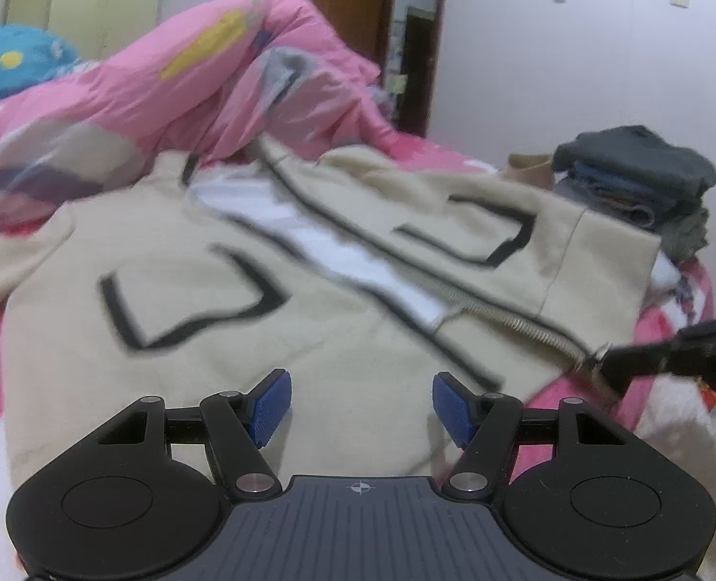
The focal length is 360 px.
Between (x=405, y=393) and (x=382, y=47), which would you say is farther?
(x=382, y=47)

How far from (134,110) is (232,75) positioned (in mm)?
266

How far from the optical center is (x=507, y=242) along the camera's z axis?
325 millimetres

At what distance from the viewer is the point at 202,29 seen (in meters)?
0.423

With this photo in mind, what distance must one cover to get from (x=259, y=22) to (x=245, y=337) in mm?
697

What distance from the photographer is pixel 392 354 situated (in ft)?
0.647

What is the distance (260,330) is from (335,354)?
4.9cm

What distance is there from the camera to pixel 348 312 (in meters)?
0.226

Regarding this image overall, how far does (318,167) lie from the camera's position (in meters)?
0.477

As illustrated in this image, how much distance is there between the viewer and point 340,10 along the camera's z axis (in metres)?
1.844

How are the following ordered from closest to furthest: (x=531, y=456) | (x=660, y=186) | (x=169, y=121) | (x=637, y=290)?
1. (x=531, y=456)
2. (x=637, y=290)
3. (x=660, y=186)
4. (x=169, y=121)

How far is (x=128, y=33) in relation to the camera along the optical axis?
1.279m

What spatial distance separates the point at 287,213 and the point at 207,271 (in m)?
0.149

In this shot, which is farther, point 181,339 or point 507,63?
point 507,63

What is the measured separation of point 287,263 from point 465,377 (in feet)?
0.521

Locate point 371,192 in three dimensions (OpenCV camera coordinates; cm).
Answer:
(1.8, -12.6, 45.3)

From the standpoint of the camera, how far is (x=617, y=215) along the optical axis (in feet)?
1.289

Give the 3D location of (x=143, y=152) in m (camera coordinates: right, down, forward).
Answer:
(-0.323, -0.208, 0.443)

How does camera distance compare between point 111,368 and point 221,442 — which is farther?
point 111,368

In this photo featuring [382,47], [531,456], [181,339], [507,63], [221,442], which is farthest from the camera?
[382,47]

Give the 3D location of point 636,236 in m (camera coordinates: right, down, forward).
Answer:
(0.241, -0.047, 0.240)

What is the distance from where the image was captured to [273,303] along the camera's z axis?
0.234 metres

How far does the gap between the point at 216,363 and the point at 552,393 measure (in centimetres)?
19.4
